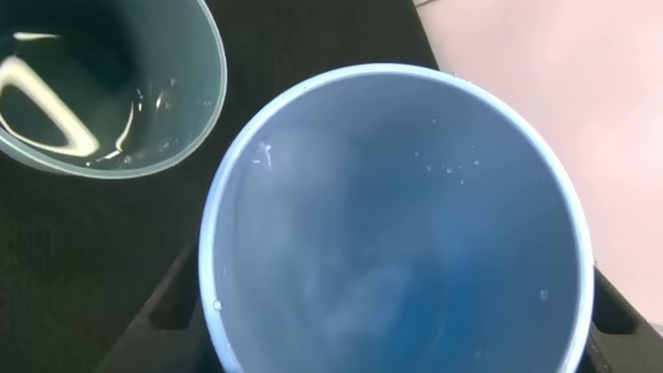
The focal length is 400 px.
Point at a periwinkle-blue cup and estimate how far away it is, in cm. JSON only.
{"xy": [395, 250], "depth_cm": 12.4}
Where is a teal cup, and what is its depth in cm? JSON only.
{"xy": [79, 78], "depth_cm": 18.4}
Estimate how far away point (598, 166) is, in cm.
36.8
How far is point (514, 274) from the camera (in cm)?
9.5
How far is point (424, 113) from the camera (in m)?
0.09
